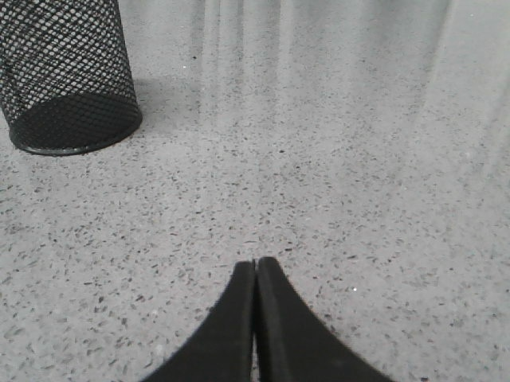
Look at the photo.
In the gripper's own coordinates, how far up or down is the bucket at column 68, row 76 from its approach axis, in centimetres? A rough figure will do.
Move the gripper 5 centimetres up.
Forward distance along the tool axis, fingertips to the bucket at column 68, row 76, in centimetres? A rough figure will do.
Approx. 14 centimetres.
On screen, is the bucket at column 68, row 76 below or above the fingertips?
The bucket at column 68, row 76 appears above the fingertips in the photo.
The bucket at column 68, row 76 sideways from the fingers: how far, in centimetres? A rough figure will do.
Roughly 11 centimetres left.
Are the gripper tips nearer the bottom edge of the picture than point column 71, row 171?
Yes.
